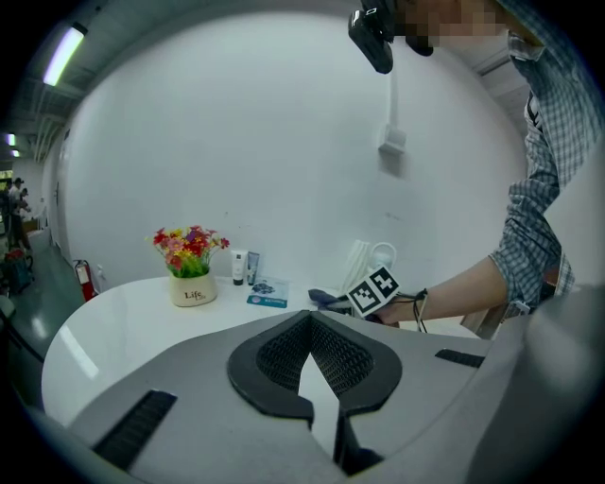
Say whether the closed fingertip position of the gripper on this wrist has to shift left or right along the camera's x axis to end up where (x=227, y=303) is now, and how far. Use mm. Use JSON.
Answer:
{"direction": "left", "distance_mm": 221}

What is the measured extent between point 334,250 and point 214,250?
430 mm

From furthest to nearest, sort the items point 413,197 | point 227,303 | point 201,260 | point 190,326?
point 413,197, point 227,303, point 201,260, point 190,326

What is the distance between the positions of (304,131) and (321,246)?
39.5 centimetres

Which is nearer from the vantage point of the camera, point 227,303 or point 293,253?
point 227,303

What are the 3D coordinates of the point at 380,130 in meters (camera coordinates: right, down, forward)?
(0.262, -0.392, 0.397)

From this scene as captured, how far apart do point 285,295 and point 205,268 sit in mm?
244

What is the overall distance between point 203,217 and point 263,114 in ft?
1.40

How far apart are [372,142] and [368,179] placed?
0.14 metres

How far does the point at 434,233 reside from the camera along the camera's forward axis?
0.49 meters

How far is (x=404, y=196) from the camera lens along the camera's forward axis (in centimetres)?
45.7

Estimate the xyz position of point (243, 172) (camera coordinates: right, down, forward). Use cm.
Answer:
(-21.2, -23.2, 43.0)

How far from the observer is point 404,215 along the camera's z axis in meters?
0.47

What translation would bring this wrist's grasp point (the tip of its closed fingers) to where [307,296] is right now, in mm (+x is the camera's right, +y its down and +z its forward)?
(-4, 130, 346)

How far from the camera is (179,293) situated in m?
0.26

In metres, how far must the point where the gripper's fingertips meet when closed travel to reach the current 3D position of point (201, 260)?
0.32

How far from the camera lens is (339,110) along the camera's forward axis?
0.39 metres

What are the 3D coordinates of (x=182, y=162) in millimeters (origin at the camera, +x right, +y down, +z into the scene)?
(-477, -307, 406)

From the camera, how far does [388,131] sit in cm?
36.4

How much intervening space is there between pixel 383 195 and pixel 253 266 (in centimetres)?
50.0

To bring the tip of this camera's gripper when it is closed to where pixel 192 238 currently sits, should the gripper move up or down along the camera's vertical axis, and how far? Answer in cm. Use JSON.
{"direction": "up", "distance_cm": 6.0}

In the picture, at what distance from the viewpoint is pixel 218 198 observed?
0.45 metres

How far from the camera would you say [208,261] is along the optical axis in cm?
33.3

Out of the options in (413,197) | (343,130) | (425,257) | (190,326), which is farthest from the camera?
(425,257)

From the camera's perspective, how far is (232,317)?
0.982 ft

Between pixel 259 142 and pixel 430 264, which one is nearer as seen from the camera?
pixel 259 142

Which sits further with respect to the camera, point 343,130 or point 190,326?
point 343,130
